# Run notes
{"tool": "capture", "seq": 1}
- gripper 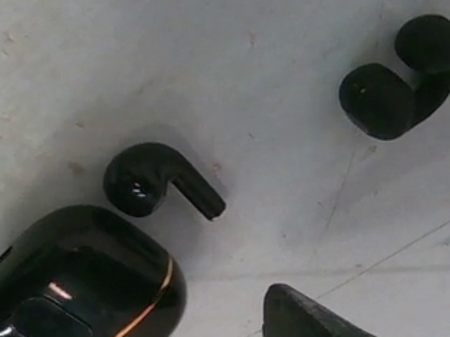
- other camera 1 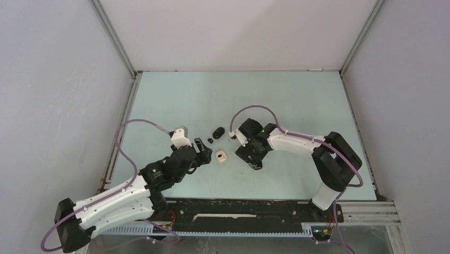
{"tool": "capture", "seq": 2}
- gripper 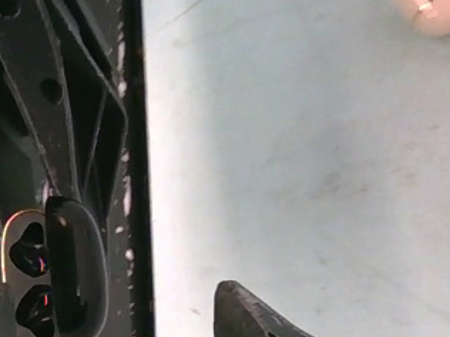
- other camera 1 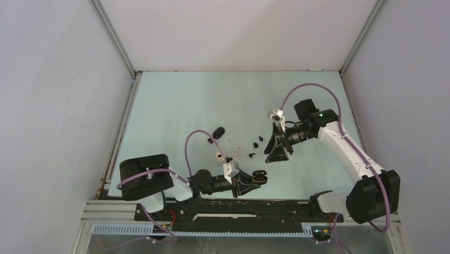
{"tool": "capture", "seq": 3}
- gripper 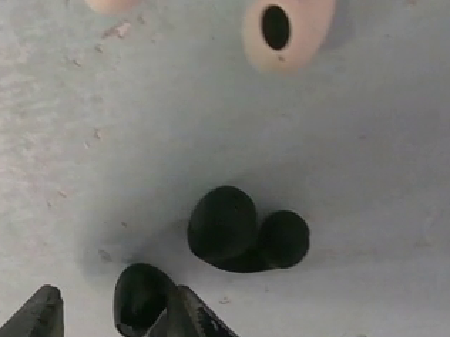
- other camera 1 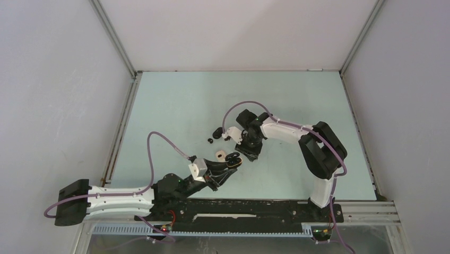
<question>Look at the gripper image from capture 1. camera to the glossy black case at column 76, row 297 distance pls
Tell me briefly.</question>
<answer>13.3 centimeters.</answer>
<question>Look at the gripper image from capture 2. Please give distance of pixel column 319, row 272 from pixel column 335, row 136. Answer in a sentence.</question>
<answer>I'd say 7.3 centimeters.</answer>
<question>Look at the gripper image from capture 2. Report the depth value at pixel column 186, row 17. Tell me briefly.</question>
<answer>Maybe 40.1 centimeters.</answer>
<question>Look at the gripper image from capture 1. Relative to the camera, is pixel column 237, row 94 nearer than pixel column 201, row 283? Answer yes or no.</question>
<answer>Yes.</answer>
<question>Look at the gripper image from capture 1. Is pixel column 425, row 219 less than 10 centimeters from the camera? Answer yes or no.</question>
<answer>No.</answer>
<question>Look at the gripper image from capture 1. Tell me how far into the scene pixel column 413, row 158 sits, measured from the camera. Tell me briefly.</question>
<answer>15.8 centimeters from the camera.</answer>
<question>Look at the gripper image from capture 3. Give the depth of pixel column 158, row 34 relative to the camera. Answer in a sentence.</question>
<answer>Pixel column 158, row 34 sits about 12.3 centimeters away.</answer>
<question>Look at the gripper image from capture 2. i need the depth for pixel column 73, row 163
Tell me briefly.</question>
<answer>Roughly 21.7 centimeters.</answer>
